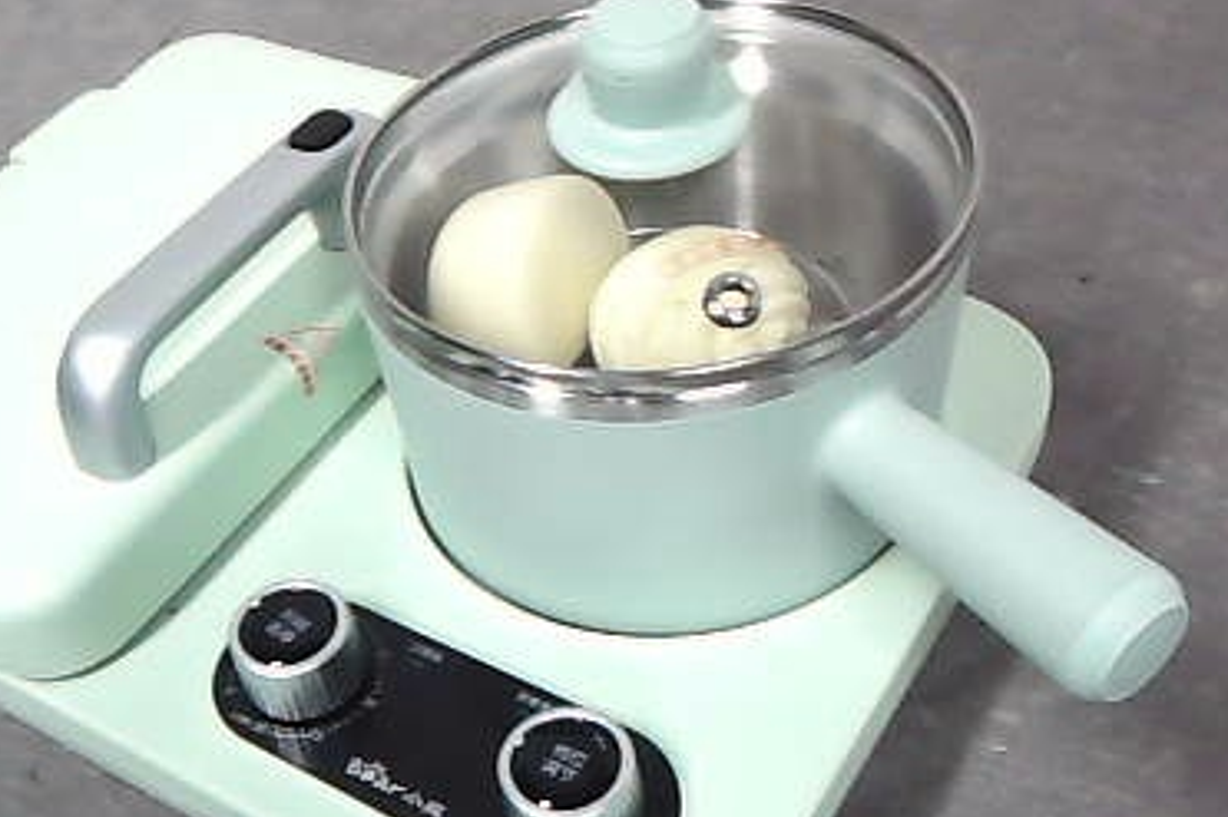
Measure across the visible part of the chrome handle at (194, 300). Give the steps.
Real size ≈ 12.9 cm
Opposite edges: (70, 442), (358, 114)
Apparent size = sqrt((358 - 70)^2 + (442 - 114)^2) = 436 px
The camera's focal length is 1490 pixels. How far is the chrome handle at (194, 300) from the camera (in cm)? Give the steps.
Depth = focal length * real size / apparent size = 1490 * 12.9 / 436 = 44.1 cm
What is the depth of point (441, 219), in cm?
40.5
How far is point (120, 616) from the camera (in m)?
0.401
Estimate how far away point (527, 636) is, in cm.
39.6
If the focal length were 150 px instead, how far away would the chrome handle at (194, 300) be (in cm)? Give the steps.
Depth = focal length * real size / apparent size = 150 * 12.9 / 436 = 4.4 cm
